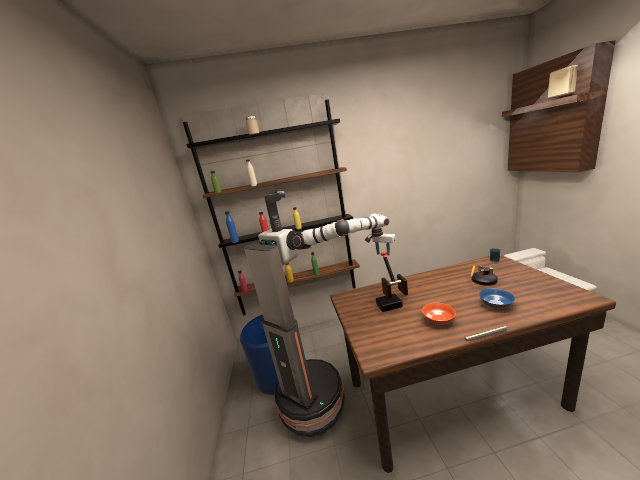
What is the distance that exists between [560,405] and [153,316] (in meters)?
2.593

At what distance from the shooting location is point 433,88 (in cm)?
241.8

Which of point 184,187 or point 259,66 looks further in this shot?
point 184,187

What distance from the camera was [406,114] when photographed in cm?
244.3

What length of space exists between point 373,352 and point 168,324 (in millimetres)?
1214

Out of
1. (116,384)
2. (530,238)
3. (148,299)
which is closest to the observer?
(116,384)

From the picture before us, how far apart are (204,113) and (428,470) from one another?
2920 millimetres

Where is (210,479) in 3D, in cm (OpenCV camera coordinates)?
(-69.2, 151.4, 161.2)

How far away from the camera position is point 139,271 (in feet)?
4.500

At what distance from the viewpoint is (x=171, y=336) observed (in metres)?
1.545

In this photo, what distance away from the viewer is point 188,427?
59.57 inches

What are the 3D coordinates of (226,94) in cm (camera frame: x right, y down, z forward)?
(-78.8, -122.6, 214.9)

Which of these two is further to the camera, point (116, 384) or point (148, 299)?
point (148, 299)

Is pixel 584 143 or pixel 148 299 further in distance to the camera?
pixel 584 143

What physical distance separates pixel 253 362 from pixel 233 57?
2.471 m

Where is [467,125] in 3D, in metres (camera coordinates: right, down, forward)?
(1.490, -1.156, 2.575)

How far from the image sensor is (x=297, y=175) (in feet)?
7.791

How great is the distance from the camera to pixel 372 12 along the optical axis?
1839mm

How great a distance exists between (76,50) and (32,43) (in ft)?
0.980

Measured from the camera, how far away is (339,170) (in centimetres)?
224.8

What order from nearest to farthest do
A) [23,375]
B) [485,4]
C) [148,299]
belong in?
[23,375]
[148,299]
[485,4]

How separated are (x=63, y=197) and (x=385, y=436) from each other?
6.180 feet

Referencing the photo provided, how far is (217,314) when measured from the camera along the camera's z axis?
2.415 metres
